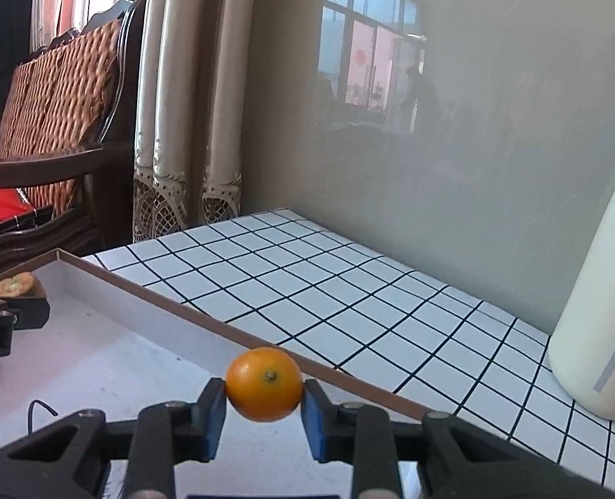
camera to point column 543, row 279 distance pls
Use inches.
15.6 in.
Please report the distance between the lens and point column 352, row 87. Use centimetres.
51.7 cm.
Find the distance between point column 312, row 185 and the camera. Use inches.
23.5 in.
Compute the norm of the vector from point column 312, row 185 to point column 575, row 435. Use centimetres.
48.0 cm.
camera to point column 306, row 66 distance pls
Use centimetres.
55.7 cm.
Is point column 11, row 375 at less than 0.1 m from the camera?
No.
